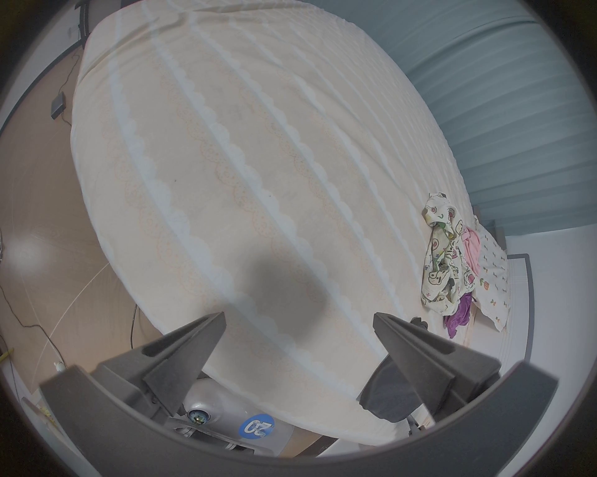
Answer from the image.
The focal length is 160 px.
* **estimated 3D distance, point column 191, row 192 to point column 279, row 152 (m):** 0.096
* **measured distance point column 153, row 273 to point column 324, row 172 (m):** 0.199
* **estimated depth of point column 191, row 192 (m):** 0.118
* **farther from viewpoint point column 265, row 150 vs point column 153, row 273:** point column 265, row 150
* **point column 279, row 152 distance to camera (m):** 0.160
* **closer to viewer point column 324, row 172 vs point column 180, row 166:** point column 180, row 166
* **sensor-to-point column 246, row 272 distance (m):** 0.132
